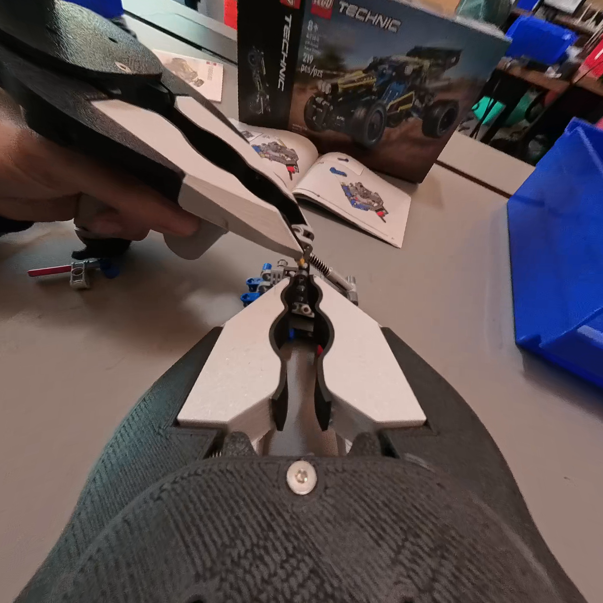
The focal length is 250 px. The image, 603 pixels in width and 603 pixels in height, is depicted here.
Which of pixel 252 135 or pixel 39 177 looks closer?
pixel 39 177

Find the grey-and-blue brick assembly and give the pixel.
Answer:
(264, 284)

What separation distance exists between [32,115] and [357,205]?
0.249m

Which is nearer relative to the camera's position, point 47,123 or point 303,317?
point 47,123

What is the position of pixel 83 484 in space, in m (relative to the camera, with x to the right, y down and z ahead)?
(-0.104, 0.088, 0.121)

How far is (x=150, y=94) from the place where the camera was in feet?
0.422

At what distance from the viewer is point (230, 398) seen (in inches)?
2.72

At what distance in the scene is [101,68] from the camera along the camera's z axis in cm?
10.4

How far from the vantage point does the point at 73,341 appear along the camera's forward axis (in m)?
0.154

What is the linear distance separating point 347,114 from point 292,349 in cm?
28.3

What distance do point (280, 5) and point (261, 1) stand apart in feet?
0.062

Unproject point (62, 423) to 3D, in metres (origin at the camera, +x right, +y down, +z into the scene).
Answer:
(-0.124, 0.063, 0.132)

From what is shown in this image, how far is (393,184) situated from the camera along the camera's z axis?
334 mm

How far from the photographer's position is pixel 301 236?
0.140 metres

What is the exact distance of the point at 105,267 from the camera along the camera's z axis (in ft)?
0.585

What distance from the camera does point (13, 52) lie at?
0.290 ft

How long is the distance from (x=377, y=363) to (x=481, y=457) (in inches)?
1.27

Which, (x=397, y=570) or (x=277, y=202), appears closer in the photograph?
(x=397, y=570)

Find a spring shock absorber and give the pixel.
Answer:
(321, 264)
